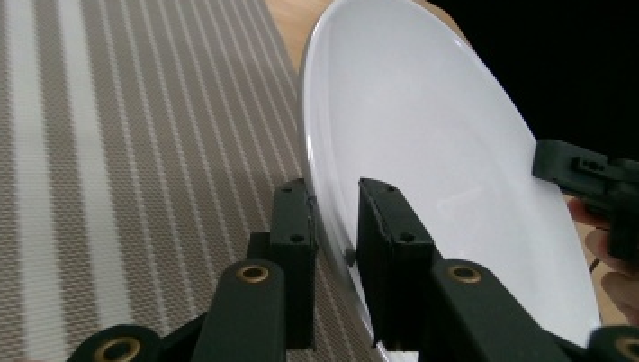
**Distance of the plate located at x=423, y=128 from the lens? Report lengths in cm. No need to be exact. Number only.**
20

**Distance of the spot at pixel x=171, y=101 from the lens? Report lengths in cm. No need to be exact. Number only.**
21

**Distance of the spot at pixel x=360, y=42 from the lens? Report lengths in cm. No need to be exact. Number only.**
18

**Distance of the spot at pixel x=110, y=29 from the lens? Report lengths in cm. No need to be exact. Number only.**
22

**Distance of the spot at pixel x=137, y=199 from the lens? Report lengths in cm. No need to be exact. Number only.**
17

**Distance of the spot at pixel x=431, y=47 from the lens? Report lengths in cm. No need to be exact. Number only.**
21

